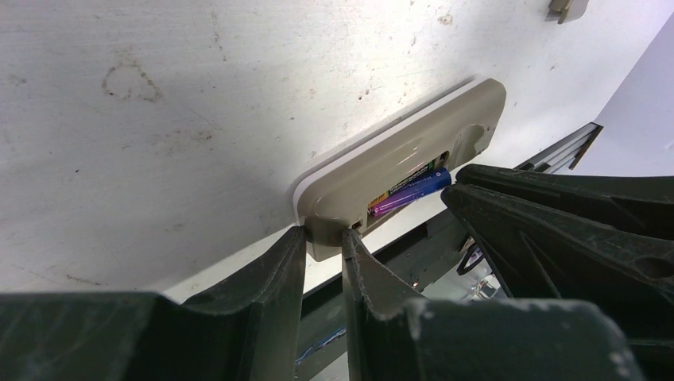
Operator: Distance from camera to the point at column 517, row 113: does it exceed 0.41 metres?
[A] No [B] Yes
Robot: A
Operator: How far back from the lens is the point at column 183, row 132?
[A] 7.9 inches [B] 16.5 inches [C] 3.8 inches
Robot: C
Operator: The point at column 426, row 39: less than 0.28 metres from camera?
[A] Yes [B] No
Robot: A
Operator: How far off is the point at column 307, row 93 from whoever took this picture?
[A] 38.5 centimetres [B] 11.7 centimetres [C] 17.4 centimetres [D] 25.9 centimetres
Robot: B
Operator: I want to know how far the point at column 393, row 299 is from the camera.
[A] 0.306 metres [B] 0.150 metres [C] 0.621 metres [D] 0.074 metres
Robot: D
